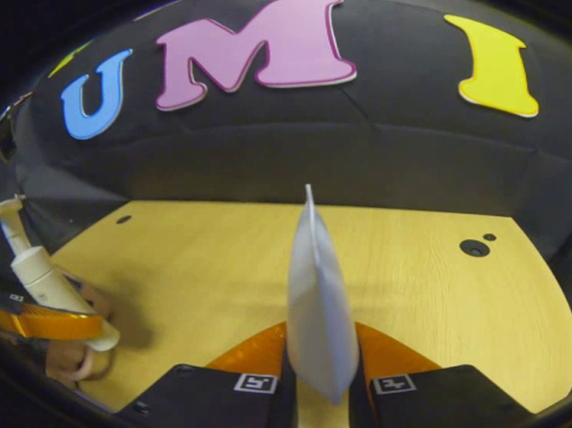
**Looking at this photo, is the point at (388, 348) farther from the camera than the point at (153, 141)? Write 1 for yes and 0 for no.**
0

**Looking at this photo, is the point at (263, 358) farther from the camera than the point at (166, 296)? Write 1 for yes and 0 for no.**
0

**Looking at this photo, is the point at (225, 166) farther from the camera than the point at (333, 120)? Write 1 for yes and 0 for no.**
1

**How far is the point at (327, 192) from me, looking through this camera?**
Roughly 48.9 cm

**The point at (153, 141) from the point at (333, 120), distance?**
Roughly 43.3 cm

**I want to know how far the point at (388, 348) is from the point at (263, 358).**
Roughly 6.4 cm

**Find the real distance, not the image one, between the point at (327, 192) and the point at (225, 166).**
Roughly 23.8 cm

